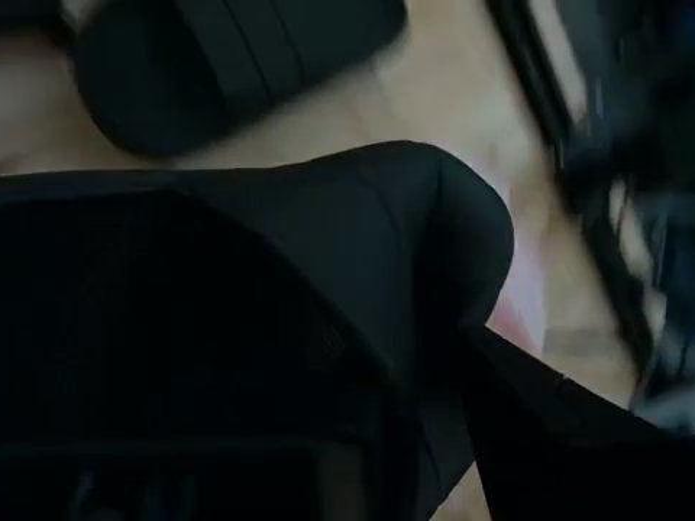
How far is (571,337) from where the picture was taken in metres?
0.626

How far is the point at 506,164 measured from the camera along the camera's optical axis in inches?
22.55

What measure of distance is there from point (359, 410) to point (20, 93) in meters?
0.315

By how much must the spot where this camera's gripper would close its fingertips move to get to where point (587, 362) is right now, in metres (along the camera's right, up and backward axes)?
(0.327, -0.127, -0.539)

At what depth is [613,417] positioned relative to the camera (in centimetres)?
6.0

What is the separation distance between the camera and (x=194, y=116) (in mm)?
270

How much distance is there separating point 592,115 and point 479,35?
23.7 cm

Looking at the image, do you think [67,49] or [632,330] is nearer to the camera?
[67,49]

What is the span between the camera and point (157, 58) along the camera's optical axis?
0.255 meters

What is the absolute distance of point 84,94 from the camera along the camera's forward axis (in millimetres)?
239

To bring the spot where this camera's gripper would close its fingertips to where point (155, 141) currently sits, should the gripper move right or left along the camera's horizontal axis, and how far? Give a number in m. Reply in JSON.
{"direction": "left", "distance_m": 0.121}

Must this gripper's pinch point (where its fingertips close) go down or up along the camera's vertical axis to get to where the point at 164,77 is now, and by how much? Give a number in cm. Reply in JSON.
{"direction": "up", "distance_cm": 11.8}

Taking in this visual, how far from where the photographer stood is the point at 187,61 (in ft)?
0.847

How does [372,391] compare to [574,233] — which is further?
[574,233]

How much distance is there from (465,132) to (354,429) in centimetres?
51.7

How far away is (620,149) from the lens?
0.599 metres

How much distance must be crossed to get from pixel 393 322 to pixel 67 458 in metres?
0.064

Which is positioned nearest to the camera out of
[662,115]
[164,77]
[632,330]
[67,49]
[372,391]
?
[372,391]

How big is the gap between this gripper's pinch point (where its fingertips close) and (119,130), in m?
0.214

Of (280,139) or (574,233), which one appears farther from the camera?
(574,233)

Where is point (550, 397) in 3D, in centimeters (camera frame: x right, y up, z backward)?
(3.0, -2.0, -6.6)

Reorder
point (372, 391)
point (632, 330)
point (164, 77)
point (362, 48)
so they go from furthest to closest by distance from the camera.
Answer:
point (632, 330)
point (362, 48)
point (164, 77)
point (372, 391)

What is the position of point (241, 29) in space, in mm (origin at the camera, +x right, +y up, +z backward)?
(-57, 124, -257)

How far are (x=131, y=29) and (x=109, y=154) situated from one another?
9.0 centimetres

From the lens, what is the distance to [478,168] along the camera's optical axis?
1.764 feet

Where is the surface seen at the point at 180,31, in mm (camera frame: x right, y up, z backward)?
(-87, 120, -252)

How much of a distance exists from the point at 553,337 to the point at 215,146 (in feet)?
1.625
